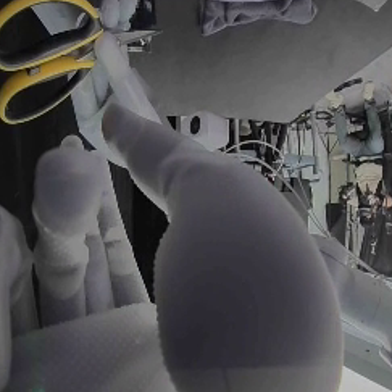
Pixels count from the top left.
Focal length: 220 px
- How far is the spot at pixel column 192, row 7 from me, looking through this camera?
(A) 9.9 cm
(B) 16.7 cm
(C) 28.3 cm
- C
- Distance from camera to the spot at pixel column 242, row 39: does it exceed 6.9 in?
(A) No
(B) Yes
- B
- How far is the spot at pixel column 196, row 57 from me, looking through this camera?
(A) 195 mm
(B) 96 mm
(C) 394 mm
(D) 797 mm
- C
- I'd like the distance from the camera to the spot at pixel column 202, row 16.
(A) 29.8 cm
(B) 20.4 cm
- A
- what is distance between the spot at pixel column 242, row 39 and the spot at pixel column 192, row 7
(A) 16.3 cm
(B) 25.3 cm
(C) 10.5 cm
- C
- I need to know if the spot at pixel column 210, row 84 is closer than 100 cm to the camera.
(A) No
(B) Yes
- B
